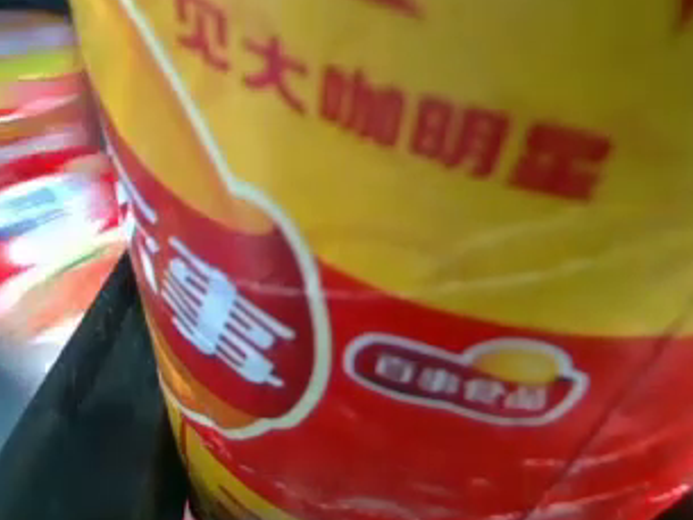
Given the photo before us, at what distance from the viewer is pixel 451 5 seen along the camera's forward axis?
36mm

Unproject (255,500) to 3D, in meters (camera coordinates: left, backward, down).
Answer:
(0.009, -0.076, 0.024)

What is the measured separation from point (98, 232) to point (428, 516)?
261 millimetres

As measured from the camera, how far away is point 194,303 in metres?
0.06

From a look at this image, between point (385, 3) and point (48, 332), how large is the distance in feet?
0.90

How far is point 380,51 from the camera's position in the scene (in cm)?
3.9

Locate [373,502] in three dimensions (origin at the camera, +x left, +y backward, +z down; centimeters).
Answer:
(-0.2, -6.9, 2.2)

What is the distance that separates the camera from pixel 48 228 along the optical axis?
0.30 meters

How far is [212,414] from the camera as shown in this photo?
6.9cm

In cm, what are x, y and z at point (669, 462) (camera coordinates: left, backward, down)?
(-2.7, -6.4, 1.7)

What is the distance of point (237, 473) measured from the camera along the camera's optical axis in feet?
0.24

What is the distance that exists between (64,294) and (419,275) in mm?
265

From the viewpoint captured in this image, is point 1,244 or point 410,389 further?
point 1,244

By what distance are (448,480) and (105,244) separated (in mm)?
262

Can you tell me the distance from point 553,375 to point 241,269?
0.02 meters

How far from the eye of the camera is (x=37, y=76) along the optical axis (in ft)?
1.21

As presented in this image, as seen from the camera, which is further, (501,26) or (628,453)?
(628,453)

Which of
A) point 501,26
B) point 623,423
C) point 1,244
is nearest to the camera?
point 501,26

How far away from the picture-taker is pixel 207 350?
62 millimetres

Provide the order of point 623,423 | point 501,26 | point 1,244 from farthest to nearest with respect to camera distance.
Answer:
point 1,244, point 623,423, point 501,26

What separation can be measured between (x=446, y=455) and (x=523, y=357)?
1.4cm

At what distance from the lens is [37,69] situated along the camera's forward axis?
0.37 metres
